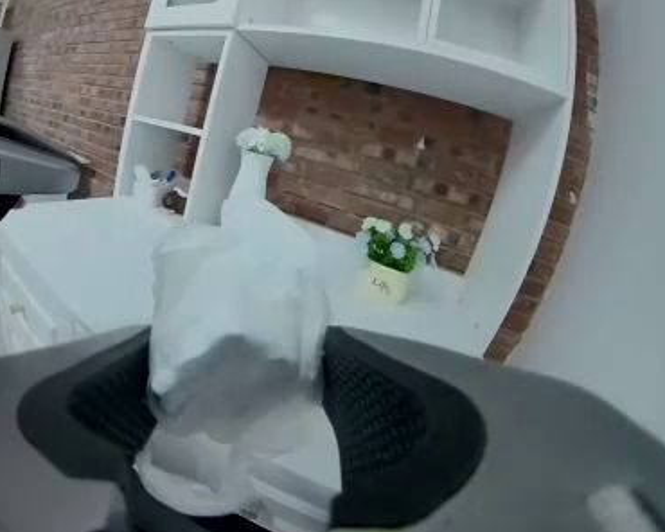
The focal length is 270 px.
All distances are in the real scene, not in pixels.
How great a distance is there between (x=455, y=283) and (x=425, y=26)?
61.7 cm

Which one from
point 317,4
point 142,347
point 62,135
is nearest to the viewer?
point 142,347

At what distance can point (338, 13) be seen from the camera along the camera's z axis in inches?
22.61

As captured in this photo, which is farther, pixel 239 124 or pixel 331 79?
pixel 331 79

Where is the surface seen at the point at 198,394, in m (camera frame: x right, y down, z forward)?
(-0.039, 0.043, 0.079)

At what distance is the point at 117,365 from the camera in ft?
0.196

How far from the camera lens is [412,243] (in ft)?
1.999

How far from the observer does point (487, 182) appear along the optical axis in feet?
2.481

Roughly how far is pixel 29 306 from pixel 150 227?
1.022 feet

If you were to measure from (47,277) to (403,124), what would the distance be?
896 mm

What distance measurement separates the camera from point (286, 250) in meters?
0.095

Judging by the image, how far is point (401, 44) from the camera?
15.83 inches

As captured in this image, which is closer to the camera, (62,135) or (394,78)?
(394,78)

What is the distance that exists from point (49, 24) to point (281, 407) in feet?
7.801

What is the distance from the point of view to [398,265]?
0.629 meters

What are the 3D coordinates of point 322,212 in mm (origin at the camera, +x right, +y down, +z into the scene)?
(-27, -162, 844)

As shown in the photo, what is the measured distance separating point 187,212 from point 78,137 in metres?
1.107

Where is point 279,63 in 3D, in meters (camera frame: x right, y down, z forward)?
(-0.122, -0.570, 0.624)

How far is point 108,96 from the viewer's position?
0.783 m

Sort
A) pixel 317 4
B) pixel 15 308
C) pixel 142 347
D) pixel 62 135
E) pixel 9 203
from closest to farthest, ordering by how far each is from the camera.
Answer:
pixel 142 347, pixel 9 203, pixel 15 308, pixel 317 4, pixel 62 135

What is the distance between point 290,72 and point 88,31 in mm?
1249

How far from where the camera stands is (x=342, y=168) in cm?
79.0

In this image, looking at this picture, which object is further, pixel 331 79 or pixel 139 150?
pixel 331 79
